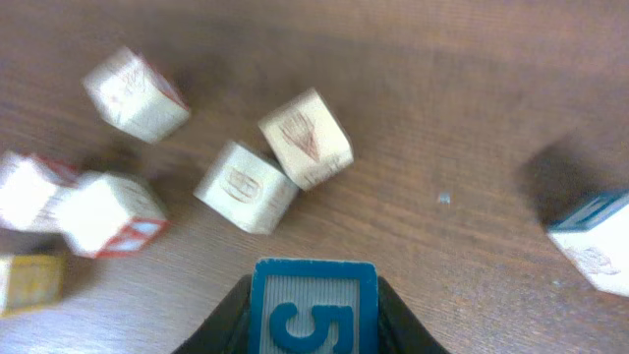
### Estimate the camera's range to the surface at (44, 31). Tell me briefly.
The camera sees the surface at (44, 31) at a depth of 22.2 cm.

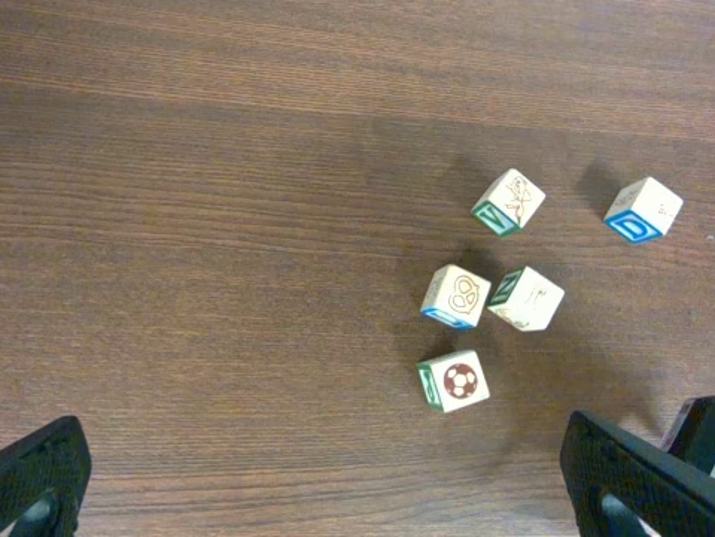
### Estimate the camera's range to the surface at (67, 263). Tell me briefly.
The camera sees the surface at (67, 263) at a depth of 29.7 cm.

